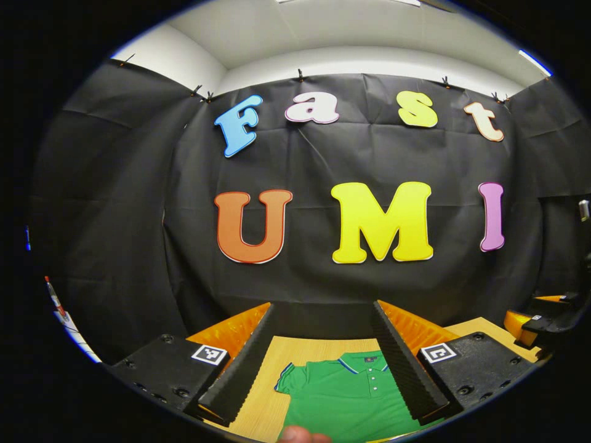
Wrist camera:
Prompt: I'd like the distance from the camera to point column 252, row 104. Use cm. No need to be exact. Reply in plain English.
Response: Its depth is about 78 cm.

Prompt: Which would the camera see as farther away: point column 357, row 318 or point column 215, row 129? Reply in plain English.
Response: Point column 215, row 129 is the more distant one.

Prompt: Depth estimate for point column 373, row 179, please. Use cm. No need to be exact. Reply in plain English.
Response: Point column 373, row 179 sits about 62 cm away.

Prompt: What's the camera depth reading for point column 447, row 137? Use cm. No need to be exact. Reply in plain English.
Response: Estimated at 56 cm.

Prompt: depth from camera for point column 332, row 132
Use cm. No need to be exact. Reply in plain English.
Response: It's about 67 cm away.

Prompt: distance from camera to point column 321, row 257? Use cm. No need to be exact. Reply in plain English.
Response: Close to 63 cm.

